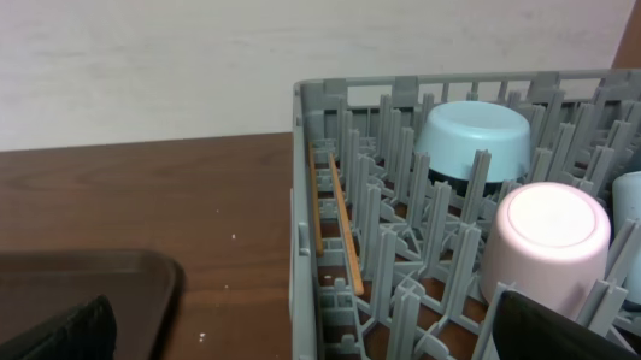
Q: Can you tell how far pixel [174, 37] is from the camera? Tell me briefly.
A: 52.5 centimetres.
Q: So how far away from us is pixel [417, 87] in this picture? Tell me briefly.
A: Approximately 52.9 centimetres.
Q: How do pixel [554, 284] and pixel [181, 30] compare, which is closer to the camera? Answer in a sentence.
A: Pretty sure it's pixel [554, 284].
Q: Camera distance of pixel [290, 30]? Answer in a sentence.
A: I'd estimate 54.3 centimetres.
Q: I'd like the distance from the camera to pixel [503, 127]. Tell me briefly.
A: About 38.6 centimetres from the camera.
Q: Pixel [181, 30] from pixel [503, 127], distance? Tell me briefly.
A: Somewhere around 41.8 centimetres.
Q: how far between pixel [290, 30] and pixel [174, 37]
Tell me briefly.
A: Around 16.1 centimetres.
